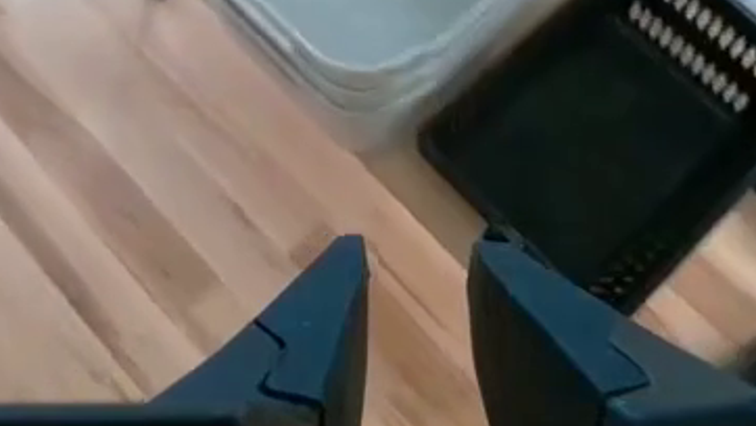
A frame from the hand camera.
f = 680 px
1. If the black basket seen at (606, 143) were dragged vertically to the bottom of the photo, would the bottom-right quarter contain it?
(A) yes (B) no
(A) yes
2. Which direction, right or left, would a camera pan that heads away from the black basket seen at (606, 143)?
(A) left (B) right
(A) left
